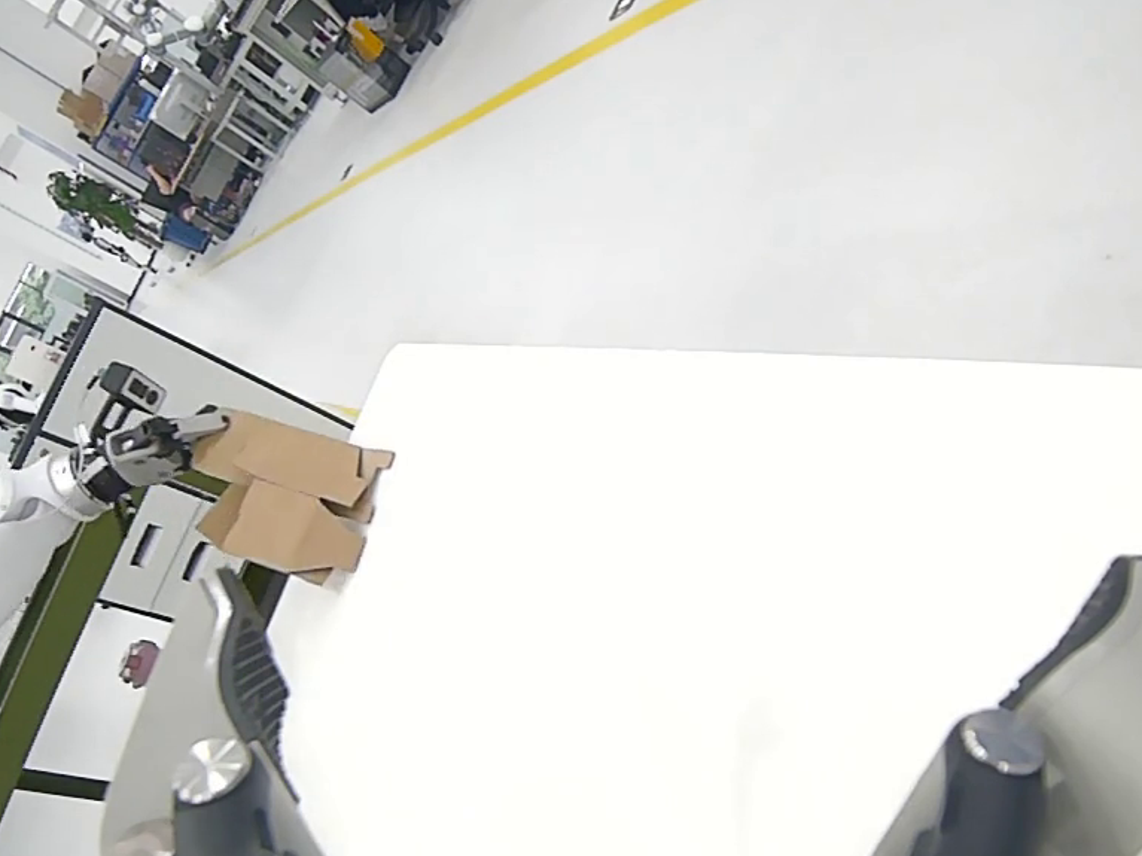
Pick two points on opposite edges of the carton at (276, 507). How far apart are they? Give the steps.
True size ≈ 14.5 cm
Edges: (259, 563), (302, 429)
Size in the image = sqrt((302 - 259)^2 + (563 - 429)^2) = 141 px
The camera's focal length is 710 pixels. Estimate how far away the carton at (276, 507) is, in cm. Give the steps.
Depth = focal length * true size / size in the image = 710 * 14.5 / 141 = 73.0 cm
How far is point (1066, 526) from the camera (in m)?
0.262
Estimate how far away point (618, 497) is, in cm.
46.0
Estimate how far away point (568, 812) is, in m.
0.399
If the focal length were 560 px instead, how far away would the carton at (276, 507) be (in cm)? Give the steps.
Depth = focal length * true size / size in the image = 560 * 14.5 / 141 = 57.6 cm
